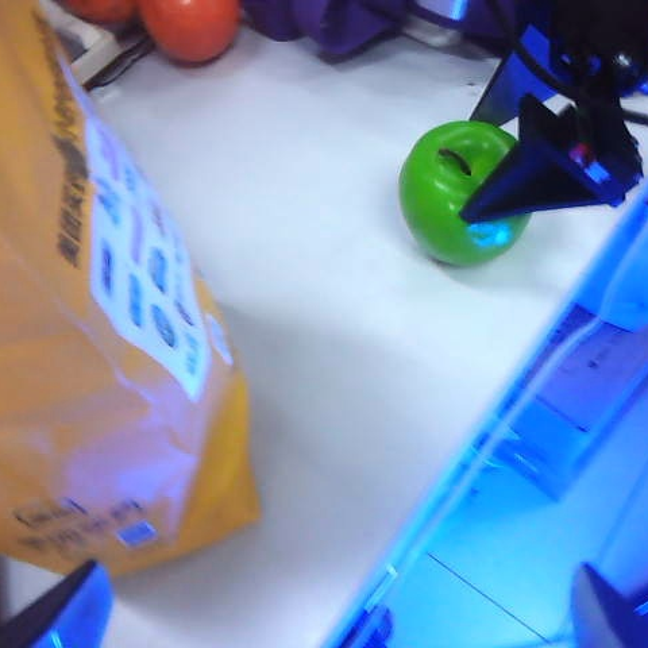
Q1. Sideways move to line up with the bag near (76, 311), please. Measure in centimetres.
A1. 7 left

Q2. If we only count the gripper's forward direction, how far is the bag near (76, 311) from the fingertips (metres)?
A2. 0.08

